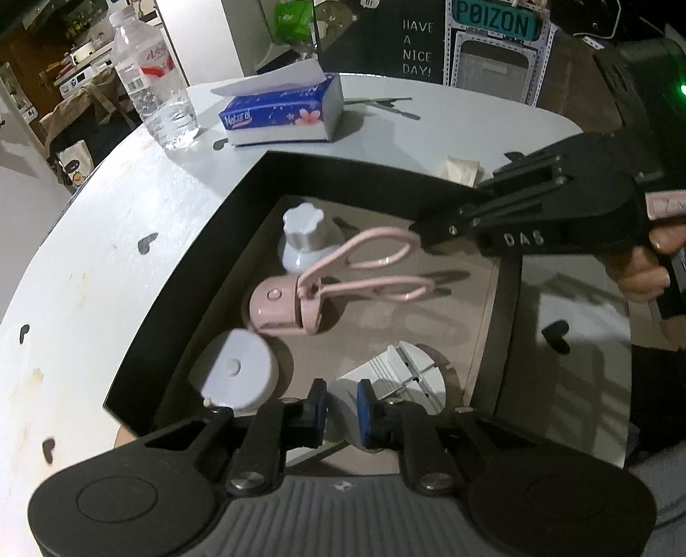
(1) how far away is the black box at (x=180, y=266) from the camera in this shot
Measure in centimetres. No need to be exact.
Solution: The depth is 16 centimetres.
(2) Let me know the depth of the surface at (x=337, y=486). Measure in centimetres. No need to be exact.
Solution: Estimated at 6 centimetres.
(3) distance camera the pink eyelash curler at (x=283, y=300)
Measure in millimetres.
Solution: 195 millimetres from the camera.
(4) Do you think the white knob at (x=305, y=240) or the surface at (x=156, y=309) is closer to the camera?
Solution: That's the surface at (x=156, y=309).
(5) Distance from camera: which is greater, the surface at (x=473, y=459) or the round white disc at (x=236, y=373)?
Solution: The round white disc at (x=236, y=373) is farther.
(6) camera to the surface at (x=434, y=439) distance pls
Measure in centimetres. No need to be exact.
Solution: About 8 centimetres from the camera.
